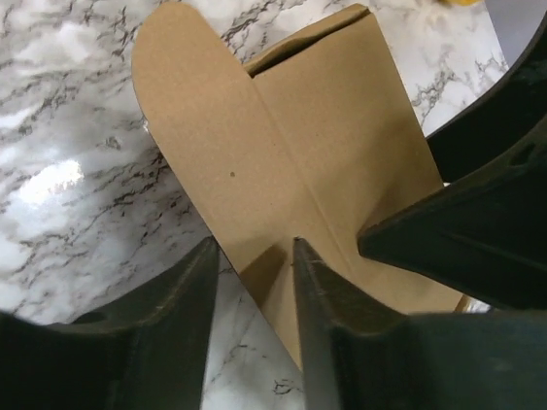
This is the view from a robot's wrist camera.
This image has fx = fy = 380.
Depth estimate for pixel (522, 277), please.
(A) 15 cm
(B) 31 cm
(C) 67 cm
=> A
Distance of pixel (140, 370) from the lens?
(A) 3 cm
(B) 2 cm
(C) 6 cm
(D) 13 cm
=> C
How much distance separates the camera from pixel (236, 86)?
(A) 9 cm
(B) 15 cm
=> B
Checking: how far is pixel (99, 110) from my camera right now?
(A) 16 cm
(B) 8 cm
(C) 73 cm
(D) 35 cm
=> A
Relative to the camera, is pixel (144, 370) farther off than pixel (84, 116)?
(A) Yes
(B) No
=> B
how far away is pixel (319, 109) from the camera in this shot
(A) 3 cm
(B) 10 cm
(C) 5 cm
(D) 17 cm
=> D
